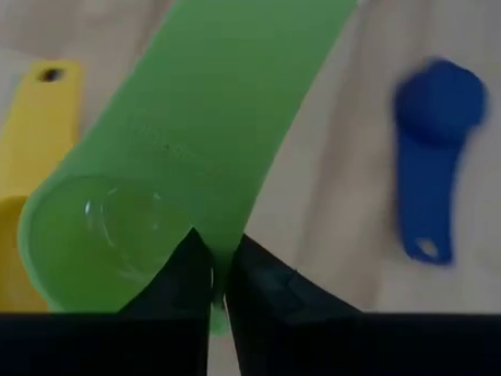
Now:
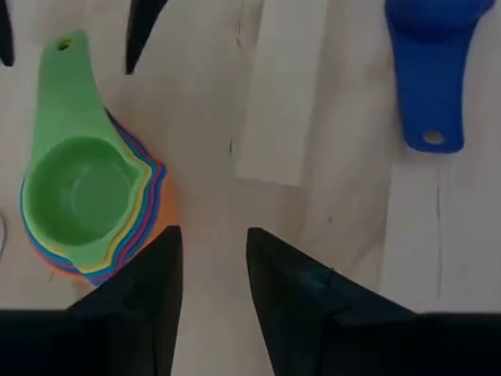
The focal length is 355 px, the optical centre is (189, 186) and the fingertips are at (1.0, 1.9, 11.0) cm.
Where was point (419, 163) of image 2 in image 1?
[411, 270]
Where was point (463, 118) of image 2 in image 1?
[450, 229]
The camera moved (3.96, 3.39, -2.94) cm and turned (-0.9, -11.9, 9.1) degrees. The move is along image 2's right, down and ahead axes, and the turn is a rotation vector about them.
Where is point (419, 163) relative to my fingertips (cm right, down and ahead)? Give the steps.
Match in image 1: (411, 270)
Lens distortion: small
Without the rotation = (411, 270) rotated by (0.9, 11.9, -9.1) degrees = (543, 230)
Disparity in x = 543 - 419 = 124 px
Pixels from centre = 543 - 189 = 354 px
Depth = (focal length * move right - pixels from centre * move ahead) / disparity = (355 * 3.96 - 354 * (-2.94)) / 124 = (1405.8 - (-1040.76)) / 124 = 2446.56 / 124 = 19.7 cm
Right of the camera ≈ 12.9 cm
Down from the camera ≈ -1.3 cm
From the fingertips = (right, down, depth) - fingertips = (12.9, -1.3, 19.7) - (1.0, 1.9, 11.0) = (11.9, -3.2, 8.7) cm
Between the fingers? no
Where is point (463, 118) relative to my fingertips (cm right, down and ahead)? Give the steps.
Match in image 1: (450, 229)
Lens distortion: small
Without the rotation = (450, 229) rotated by (0.9, 11.9, -9.1) degrees = (590, 175)
Disparity in x = 590 - 463 = 127 px
Pixels from centre = 590 - 189 = 401 px
Depth = (focal length * move right - pixels from centre * move ahead) / disparity = (355 * 3.96 - 401 * (-2.94)) / 127 = (1405.8 - (-1178.94)) / 127 = 2584.74 / 127 = 20.4 cm
Right of the camera ≈ 16.0 cm
Down from the camera ≈ -3.9 cm
From the fingertips = (right, down, depth) - fingertips = (16.0, -3.9, 20.4) - (1.0, 1.9, 11.0) = (15.0, -5.8, 9.4) cm
Between the fingers? no
